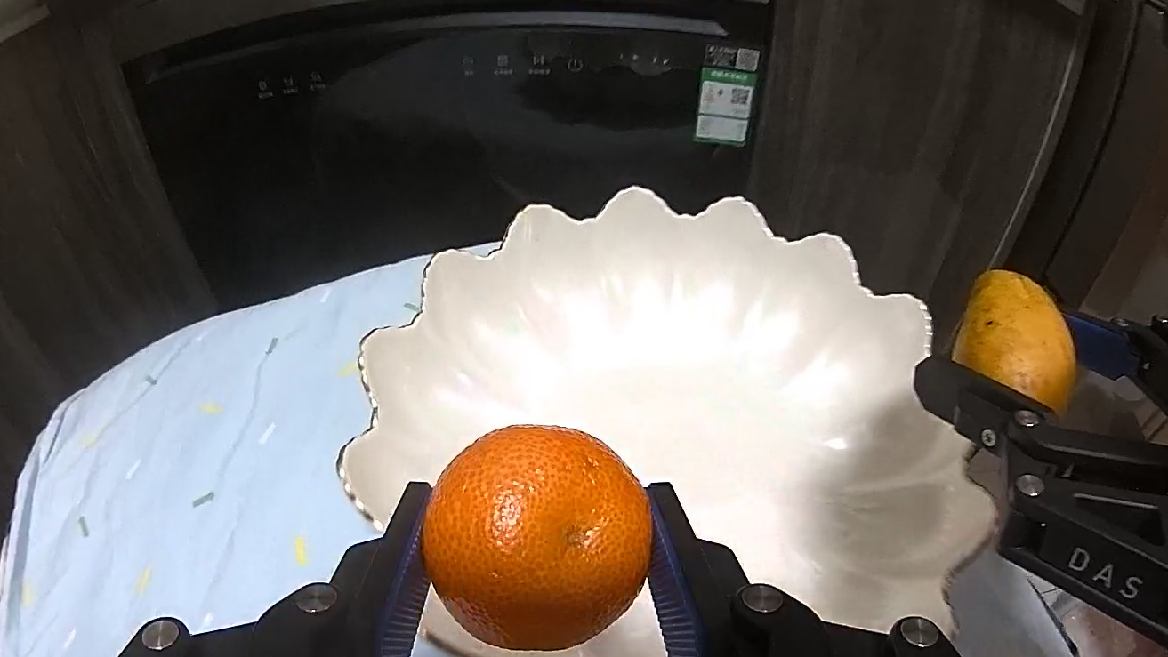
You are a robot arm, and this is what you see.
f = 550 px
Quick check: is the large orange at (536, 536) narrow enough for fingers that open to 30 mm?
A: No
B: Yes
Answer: A
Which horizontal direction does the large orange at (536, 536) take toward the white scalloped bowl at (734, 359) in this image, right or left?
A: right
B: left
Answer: A
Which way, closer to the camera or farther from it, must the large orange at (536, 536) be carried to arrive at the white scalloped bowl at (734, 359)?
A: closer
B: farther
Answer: B
